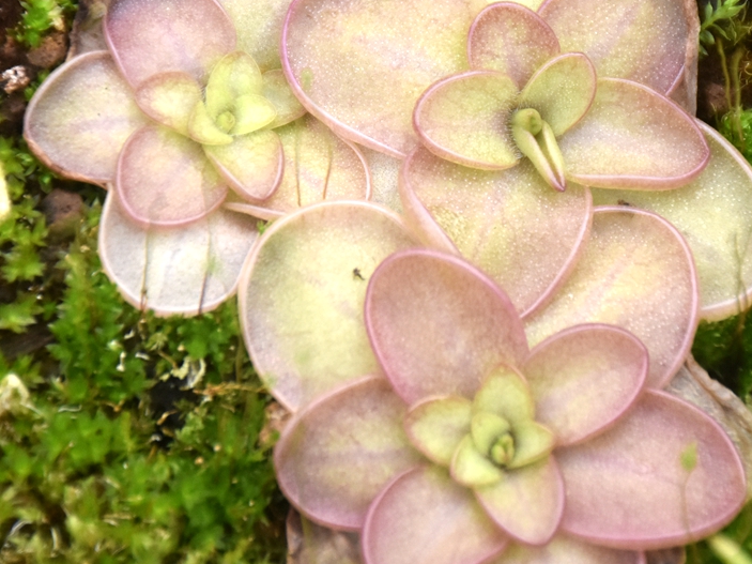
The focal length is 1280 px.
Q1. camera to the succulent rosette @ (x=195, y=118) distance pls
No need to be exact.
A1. Somewhere near 12 centimetres.

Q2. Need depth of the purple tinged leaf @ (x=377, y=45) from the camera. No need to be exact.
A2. The depth is 12 centimetres.

